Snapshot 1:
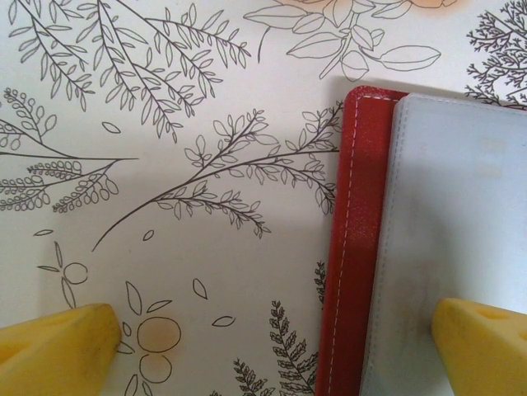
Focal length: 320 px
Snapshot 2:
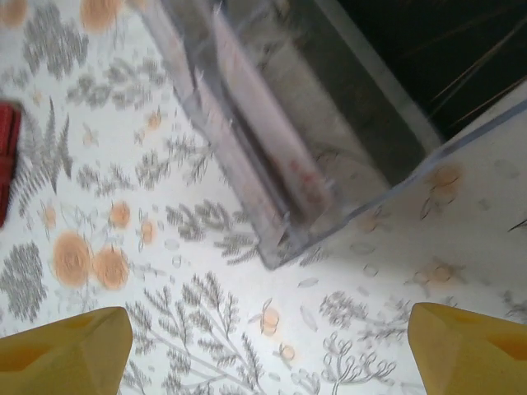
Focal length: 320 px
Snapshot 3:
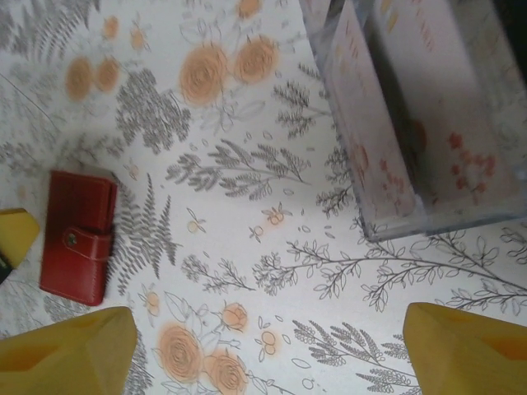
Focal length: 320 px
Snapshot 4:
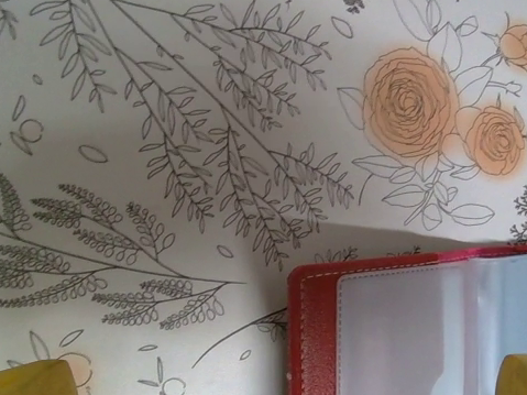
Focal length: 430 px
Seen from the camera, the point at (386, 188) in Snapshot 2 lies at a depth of 6 inches.
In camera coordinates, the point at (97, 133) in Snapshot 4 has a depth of 5 inches.
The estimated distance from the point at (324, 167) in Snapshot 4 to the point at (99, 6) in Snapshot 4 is 3 inches.
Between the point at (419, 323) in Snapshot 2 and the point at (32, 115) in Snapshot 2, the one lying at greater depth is the point at (32, 115) in Snapshot 2.
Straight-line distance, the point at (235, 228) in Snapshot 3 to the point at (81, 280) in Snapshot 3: 6 inches.
